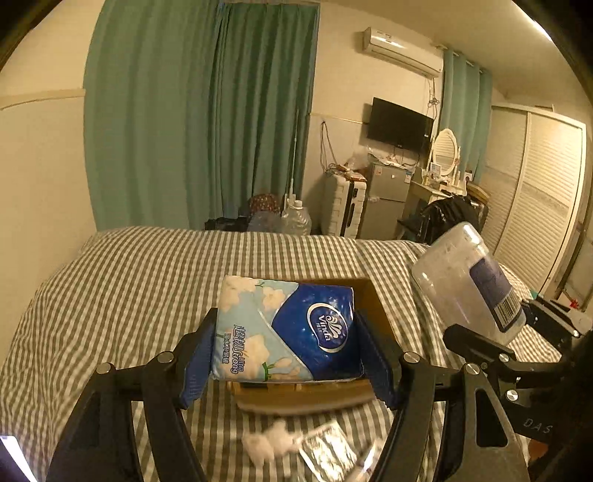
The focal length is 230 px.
Question: Which is the more faraway one, the jar seen at column 467, row 282 or the white figurine seen at column 267, row 441? Reply in plain English.
Answer: That's the white figurine.

Question: Between the cardboard box seen at column 374, row 300 and the checked bed cover seen at column 130, row 289, what's closest to the camera? Reply in plain English.
Answer: That would be the cardboard box.

Question: Depth reading at the surface at column 325, row 411 (millimeters)? Reply in plain English.
Answer: The camera is 273 mm from the surface at column 325, row 411.

Question: How far away from the viewer does the surface at column 252, row 423 sit (millimeters)? Reply in plain English.
Answer: Looks like 247 mm.

Question: How far into the scene is the surface at column 279, row 131, counting from the camera (millimeters)? Reply in plain English.
Answer: Roughly 1911 mm from the viewpoint.

Question: Based on this photo, what's the distance between the jar seen at column 467, row 282 and the white figurine seen at column 267, row 441 (millimeters)? Reply in plain English.
Answer: Estimated: 267 mm.

Question: please estimate depth for the surface at column 145, row 245
I need it in millimeters. Reply in plain English.
Answer: Approximately 497 mm.

